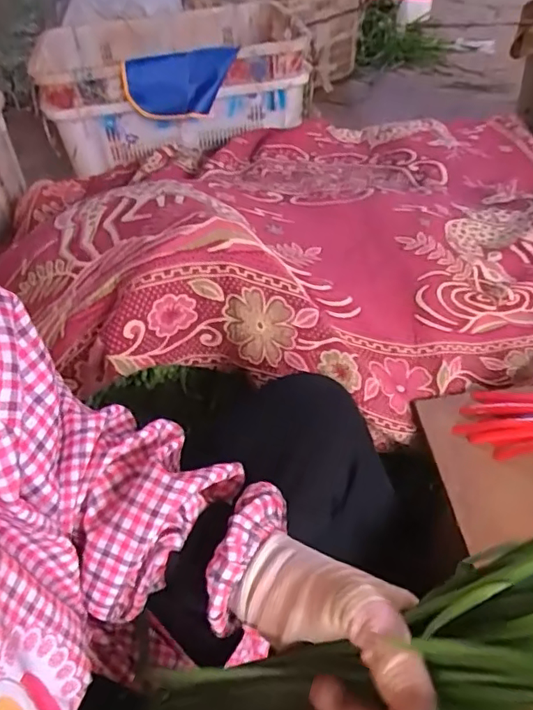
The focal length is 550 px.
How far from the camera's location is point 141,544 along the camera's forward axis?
1.094ft

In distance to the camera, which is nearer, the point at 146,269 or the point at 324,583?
the point at 324,583

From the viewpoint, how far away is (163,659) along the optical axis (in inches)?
16.45

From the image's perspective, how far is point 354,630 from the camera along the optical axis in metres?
0.284

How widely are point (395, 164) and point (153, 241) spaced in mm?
802

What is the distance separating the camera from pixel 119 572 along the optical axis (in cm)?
33.7

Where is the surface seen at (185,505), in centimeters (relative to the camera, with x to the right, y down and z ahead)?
(-5.1, 9.5, 35.1)

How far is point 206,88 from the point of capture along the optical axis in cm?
124.7

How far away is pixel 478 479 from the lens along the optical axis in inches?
24.15

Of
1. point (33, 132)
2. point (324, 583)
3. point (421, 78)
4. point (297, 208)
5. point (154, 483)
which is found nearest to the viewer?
point (324, 583)

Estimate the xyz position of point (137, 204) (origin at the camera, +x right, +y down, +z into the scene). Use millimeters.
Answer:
(-166, -194, 711)

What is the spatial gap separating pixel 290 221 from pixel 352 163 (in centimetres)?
53.7

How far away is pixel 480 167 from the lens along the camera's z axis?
1.246 metres

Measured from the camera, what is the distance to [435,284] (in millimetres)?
776

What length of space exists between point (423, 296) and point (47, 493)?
58.5 centimetres

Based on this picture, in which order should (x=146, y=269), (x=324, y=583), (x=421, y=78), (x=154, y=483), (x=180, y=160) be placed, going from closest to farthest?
(x=324, y=583) < (x=154, y=483) < (x=146, y=269) < (x=180, y=160) < (x=421, y=78)

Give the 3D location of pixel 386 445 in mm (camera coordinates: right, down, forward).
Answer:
(153, 115, 707)

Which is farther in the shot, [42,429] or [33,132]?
[33,132]

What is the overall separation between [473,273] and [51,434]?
0.685 m

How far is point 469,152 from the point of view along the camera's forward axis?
4.227ft

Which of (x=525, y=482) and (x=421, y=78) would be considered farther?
(x=421, y=78)

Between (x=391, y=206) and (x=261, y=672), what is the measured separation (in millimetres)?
742

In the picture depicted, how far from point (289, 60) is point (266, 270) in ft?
2.986
